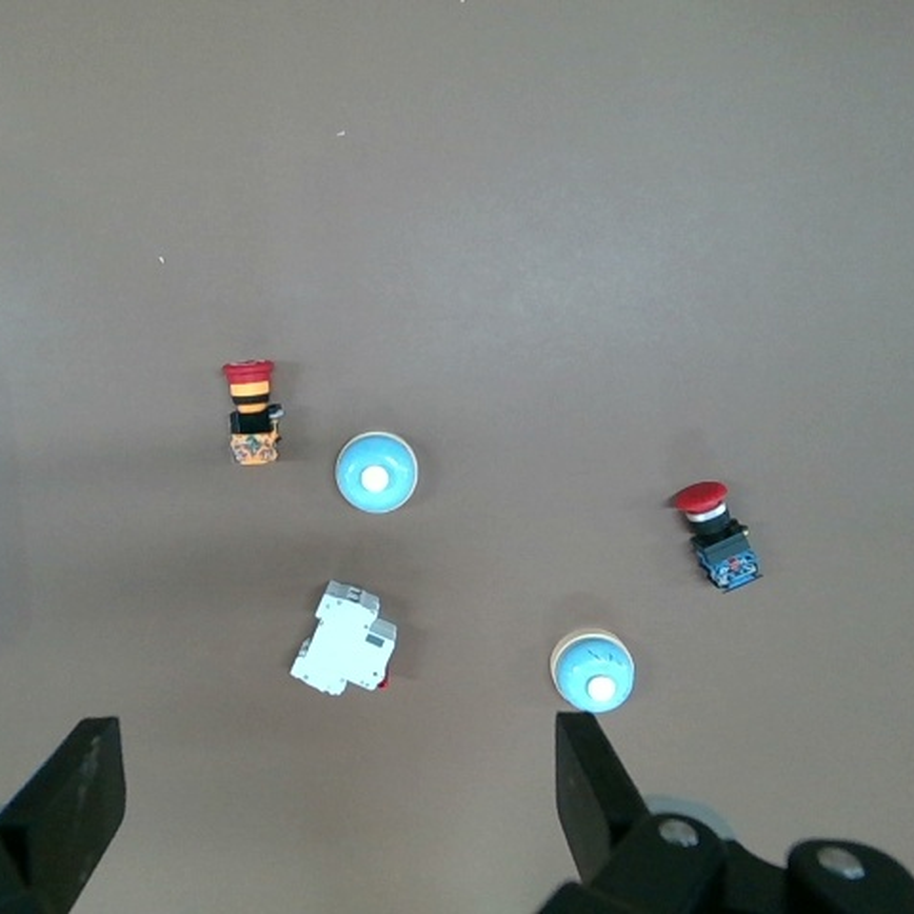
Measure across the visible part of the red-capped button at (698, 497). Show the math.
Physical span ≈ 3.4 cm
Endpoints: (676, 497), (724, 497)
Span in the image = 724 − 676 = 48 px
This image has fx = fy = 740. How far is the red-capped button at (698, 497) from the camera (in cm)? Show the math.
Depth = focal length × physical span / span in the image = 740 × 3.4 / 48 = 52.4 cm
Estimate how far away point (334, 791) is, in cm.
63.0
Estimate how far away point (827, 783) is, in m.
0.60
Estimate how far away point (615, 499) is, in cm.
57.7
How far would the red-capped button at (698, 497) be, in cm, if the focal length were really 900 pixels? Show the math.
Depth = focal length × physical span / span in the image = 900 × 3.4 / 48 = 63.8 cm
